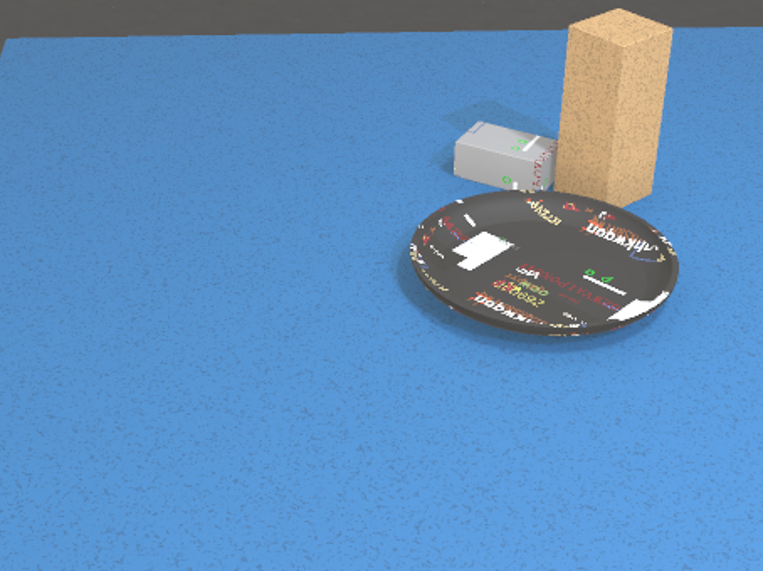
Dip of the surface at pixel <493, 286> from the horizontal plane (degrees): 0
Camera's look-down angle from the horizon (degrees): 32
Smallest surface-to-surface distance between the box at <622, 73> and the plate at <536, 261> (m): 0.016
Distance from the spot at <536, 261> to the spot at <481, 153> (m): 0.142
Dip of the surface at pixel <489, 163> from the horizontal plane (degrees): 90
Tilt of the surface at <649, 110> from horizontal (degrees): 90
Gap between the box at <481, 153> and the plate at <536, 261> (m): 0.027
